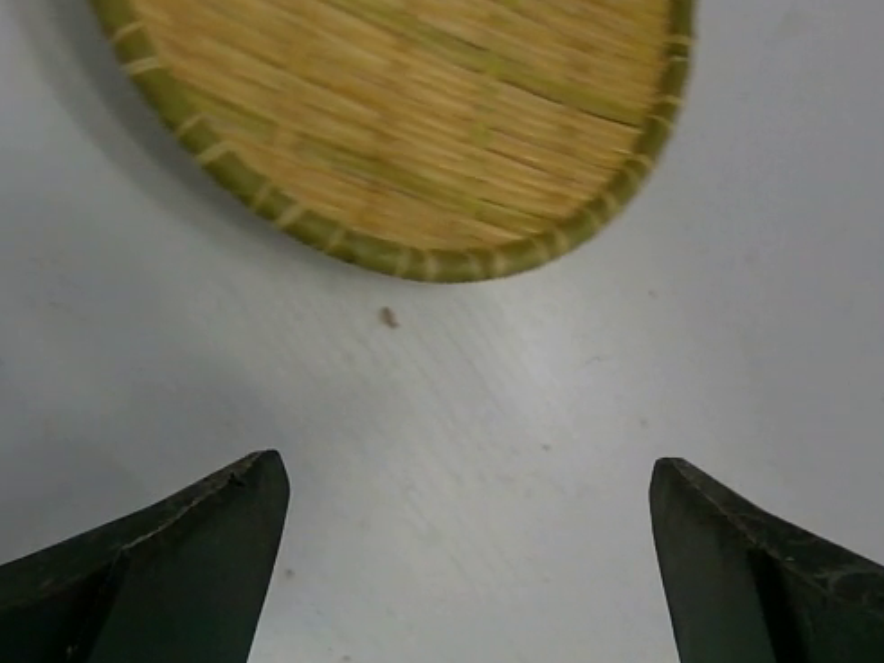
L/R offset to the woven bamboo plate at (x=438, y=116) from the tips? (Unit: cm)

left 1.0 cm

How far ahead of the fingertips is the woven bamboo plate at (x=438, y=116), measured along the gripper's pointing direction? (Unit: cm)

10.7 cm

